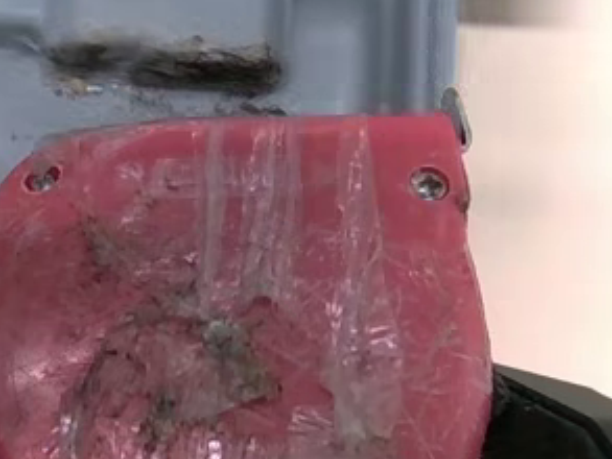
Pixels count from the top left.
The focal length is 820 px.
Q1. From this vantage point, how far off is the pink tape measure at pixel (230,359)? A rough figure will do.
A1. 8 cm

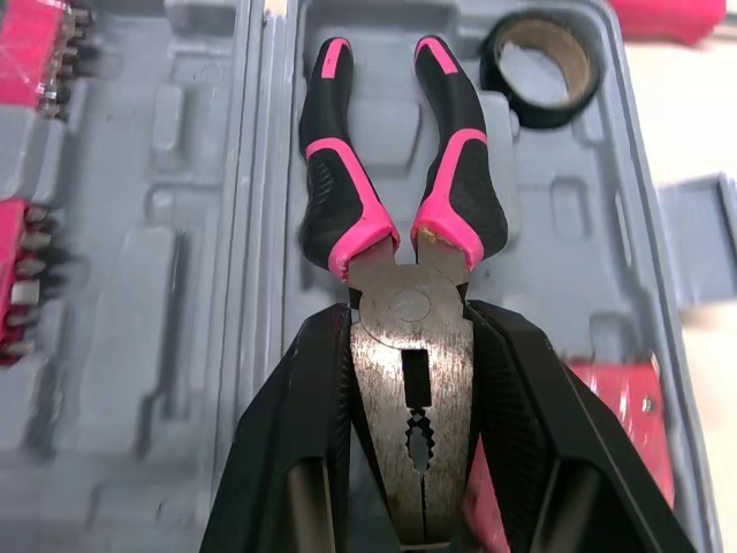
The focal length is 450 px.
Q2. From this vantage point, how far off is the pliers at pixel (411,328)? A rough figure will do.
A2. 8 cm

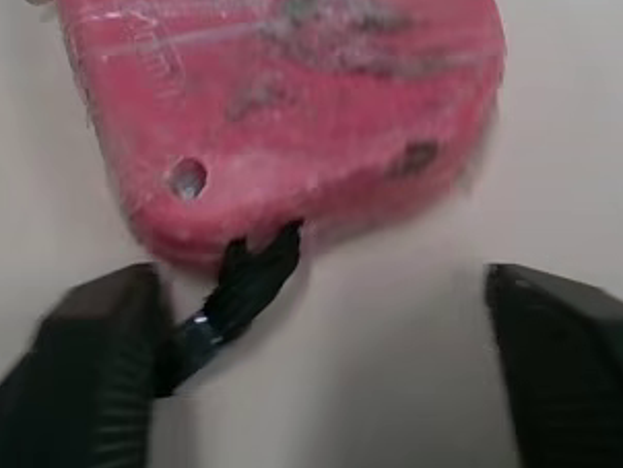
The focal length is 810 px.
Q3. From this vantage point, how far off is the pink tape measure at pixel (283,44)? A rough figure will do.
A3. 11 cm

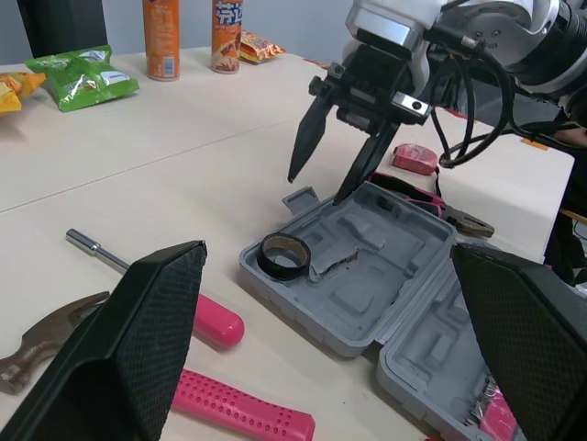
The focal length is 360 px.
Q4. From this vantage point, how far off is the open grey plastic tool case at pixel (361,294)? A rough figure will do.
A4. 29 cm

